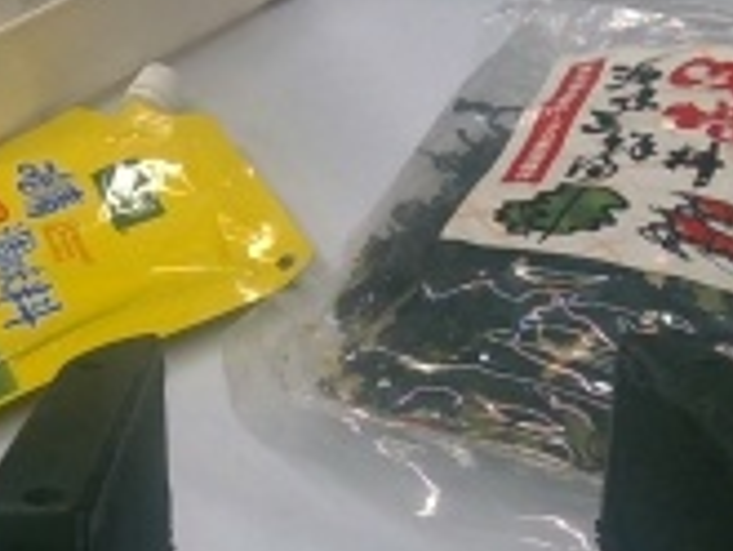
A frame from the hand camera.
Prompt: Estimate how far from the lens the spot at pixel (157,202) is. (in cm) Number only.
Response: 34.5

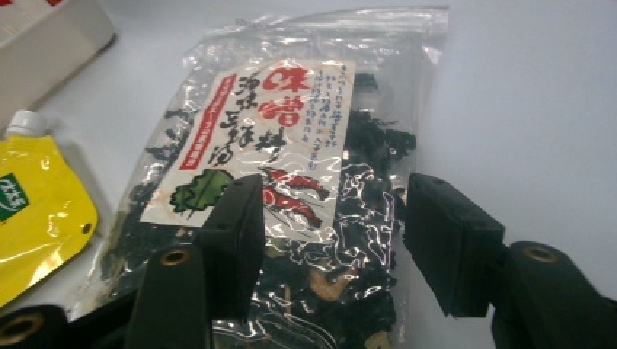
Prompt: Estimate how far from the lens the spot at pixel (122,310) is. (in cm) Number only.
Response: 6.1

